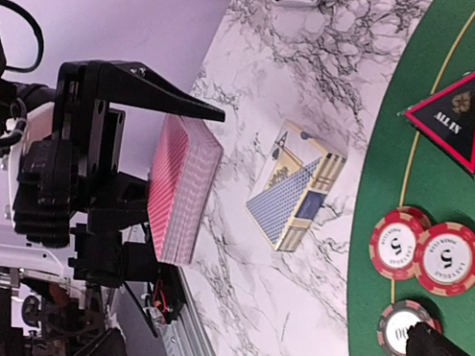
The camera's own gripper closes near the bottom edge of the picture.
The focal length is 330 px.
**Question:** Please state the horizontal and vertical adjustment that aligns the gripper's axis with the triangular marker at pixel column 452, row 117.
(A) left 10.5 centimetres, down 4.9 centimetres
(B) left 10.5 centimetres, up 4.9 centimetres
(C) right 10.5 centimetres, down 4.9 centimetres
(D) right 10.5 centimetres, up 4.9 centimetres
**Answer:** (D)

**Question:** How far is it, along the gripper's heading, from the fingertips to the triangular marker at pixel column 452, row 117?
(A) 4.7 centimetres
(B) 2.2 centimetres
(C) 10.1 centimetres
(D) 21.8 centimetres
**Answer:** (C)

